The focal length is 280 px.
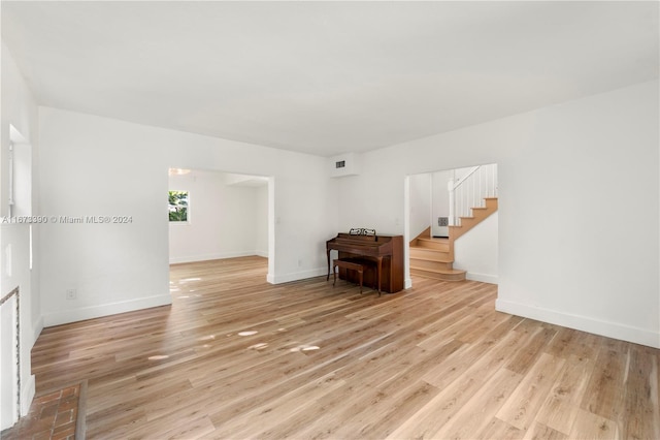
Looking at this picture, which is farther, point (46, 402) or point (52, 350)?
point (52, 350)

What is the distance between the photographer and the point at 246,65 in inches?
90.0

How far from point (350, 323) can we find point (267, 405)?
1568 mm

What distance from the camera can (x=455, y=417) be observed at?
5.77 ft

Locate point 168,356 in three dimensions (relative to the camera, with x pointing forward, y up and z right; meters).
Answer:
(2.55, -1.26, -1.49)

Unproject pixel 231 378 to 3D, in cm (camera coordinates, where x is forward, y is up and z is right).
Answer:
(221, -126, -79)

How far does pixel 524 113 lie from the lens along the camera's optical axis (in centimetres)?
340

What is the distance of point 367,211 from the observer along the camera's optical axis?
17.9ft

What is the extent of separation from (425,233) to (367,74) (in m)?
5.59

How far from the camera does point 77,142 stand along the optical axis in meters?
3.38

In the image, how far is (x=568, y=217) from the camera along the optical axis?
3.13m

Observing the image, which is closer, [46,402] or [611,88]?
[46,402]

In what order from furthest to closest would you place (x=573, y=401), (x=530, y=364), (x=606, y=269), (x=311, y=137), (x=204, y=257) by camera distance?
1. (x=204, y=257)
2. (x=311, y=137)
3. (x=606, y=269)
4. (x=530, y=364)
5. (x=573, y=401)

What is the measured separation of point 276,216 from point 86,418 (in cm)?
378

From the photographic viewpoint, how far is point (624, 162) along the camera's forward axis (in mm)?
2799

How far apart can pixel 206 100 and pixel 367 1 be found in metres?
2.08

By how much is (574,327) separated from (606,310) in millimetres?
361

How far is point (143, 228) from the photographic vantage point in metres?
3.81

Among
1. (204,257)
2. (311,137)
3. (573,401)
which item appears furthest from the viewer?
(204,257)

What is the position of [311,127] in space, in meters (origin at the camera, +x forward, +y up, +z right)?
(3.89, 1.30, -0.25)

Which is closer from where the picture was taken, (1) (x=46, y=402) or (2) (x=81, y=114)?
(1) (x=46, y=402)

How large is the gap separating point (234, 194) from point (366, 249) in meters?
5.52

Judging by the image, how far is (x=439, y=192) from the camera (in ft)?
24.1
